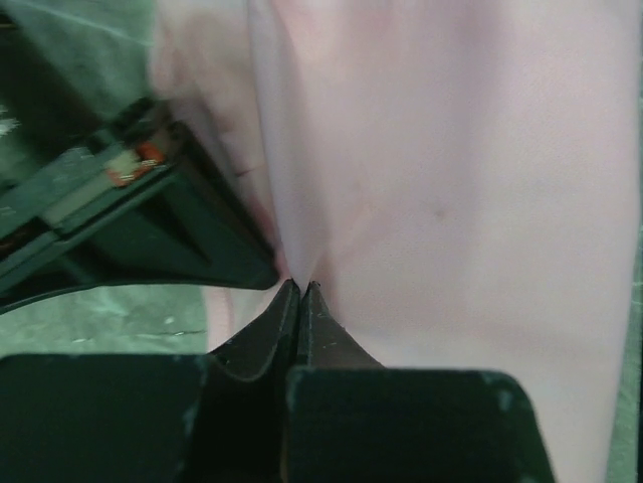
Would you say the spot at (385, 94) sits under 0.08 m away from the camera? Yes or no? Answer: no
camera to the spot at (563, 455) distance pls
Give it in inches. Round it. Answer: 8 in
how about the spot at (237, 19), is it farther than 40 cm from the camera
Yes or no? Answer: no
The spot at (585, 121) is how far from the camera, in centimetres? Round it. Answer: 18 cm
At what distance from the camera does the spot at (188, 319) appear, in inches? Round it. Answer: 9 in
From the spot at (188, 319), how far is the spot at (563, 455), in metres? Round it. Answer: 0.22 m
